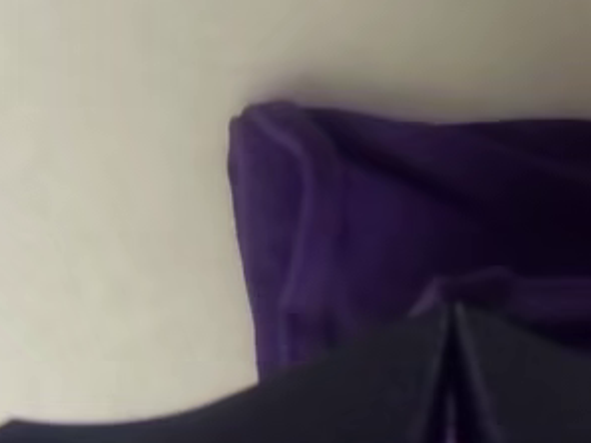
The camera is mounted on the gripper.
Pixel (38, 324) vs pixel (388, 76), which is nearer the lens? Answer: pixel (38, 324)
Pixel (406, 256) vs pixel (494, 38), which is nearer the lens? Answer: pixel (406, 256)
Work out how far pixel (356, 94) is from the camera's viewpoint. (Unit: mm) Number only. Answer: 334
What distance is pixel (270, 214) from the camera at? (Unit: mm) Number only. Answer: 291
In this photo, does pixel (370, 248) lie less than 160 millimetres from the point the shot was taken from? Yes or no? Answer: no
